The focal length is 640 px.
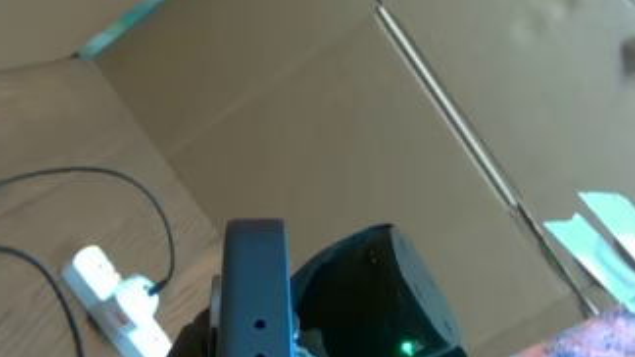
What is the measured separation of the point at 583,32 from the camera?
0.948 m

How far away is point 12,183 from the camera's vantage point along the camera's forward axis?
71.5 cm

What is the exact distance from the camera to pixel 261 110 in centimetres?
104.7

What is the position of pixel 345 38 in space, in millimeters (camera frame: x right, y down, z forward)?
(43, -221, 997)

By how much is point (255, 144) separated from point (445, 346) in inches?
32.06

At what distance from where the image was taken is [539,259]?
1.045m

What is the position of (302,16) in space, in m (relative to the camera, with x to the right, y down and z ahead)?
(-0.025, -0.257, 0.997)

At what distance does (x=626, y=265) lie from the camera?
1.030 m

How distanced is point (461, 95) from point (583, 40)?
0.614 ft

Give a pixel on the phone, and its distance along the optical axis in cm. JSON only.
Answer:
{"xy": [257, 348], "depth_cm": 6.4}

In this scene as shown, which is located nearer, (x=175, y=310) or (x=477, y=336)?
(x=175, y=310)

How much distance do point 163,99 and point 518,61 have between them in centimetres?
57.3

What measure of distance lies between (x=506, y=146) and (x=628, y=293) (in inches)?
11.72

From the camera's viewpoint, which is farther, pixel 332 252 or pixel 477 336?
pixel 477 336

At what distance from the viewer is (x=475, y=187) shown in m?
1.029

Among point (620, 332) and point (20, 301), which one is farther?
point (620, 332)

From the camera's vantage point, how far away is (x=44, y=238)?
714mm

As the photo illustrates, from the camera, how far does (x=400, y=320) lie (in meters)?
0.263
